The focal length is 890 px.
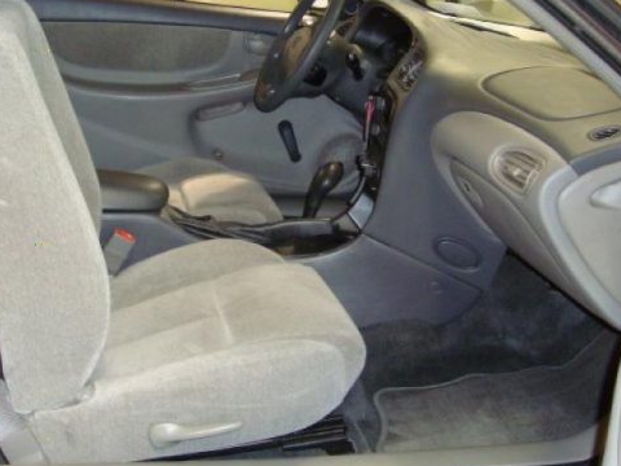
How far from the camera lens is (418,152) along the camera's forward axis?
2.26m

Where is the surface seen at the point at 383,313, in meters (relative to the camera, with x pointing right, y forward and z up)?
(0.19, 2.41, -0.21)

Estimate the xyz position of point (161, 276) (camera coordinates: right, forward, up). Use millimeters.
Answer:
(-318, 1902, -92)

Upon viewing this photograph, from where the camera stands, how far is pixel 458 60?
220cm

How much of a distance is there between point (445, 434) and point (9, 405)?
965mm

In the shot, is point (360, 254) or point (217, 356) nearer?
point (217, 356)

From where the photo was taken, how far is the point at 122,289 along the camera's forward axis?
1870mm

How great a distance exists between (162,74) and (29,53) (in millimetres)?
1520

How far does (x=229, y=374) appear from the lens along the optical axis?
1.44 metres

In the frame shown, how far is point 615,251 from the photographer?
5.53 feet

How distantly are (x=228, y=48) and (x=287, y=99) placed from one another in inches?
18.3

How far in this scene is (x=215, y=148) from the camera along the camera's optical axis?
9.98 feet

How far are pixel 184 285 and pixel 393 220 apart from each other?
0.69 metres

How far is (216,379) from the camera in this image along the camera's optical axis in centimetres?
144

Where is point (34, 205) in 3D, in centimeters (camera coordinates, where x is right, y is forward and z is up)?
(-40, 128, 4)

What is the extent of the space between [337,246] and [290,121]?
781 millimetres

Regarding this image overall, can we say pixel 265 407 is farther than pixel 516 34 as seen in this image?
No

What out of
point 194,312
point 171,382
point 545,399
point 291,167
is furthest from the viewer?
point 291,167

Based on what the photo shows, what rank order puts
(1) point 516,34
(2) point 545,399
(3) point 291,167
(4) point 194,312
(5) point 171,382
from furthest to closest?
(3) point 291,167 → (1) point 516,34 → (2) point 545,399 → (4) point 194,312 → (5) point 171,382

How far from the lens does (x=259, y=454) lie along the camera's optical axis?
1.81 m

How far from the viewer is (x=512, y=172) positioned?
1.85 metres

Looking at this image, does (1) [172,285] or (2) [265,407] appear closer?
(2) [265,407]

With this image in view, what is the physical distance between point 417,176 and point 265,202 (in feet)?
1.78
